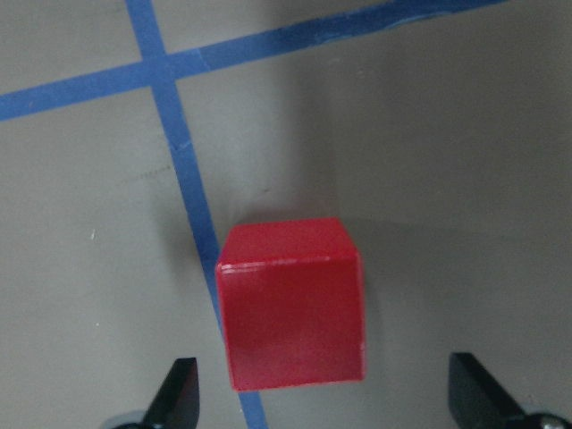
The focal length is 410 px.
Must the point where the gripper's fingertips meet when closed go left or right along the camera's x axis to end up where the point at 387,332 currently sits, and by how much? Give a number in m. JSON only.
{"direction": "right", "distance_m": 0.035}

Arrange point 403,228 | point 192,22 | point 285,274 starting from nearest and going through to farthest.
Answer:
point 285,274 < point 192,22 < point 403,228

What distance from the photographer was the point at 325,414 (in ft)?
0.690

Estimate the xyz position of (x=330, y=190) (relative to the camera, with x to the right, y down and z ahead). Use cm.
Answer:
(1.8, -1.1, 18.2)

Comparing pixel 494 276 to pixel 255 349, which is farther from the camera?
pixel 494 276

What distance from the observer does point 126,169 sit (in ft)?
0.582

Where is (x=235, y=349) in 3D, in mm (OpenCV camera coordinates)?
(-18, 46, 144)

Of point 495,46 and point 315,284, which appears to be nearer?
point 315,284

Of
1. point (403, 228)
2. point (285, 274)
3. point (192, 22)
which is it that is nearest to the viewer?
point (285, 274)

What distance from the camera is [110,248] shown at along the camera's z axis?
0.610 feet

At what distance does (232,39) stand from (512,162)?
13.0 centimetres

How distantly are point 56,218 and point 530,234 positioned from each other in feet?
0.698

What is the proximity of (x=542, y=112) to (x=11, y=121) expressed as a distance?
22.3cm

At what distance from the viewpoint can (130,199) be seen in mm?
181

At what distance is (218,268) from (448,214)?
4.23 inches

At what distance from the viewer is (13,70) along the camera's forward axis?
16.6 cm

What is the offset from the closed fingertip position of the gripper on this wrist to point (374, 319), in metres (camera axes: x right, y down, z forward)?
(0.028, -0.008, 0.038)

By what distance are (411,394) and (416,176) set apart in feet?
0.364

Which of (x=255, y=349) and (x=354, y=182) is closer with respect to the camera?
(x=255, y=349)

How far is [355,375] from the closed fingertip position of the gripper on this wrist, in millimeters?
17

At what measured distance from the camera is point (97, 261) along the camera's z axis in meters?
0.187

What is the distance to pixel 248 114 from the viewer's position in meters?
0.174

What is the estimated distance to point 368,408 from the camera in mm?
210

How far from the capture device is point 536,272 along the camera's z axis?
195mm

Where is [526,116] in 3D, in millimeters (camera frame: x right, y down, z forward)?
(102, -43, 177)

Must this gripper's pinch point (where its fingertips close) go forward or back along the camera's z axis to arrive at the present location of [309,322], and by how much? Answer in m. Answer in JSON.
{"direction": "back", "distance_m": 0.018}

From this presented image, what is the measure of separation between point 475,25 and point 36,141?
188 millimetres
